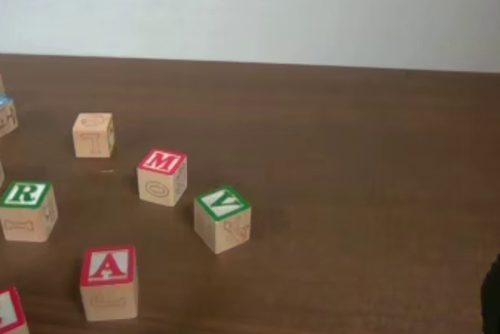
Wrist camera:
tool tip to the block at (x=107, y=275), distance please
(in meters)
roughly 0.200 meters

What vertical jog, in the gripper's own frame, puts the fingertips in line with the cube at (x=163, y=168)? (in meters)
down by 0.118 meters

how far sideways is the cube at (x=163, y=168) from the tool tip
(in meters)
left by 0.038 meters

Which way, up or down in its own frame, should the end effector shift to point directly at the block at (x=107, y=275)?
down

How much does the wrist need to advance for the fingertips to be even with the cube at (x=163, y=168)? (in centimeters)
roughly 24.7 centimeters

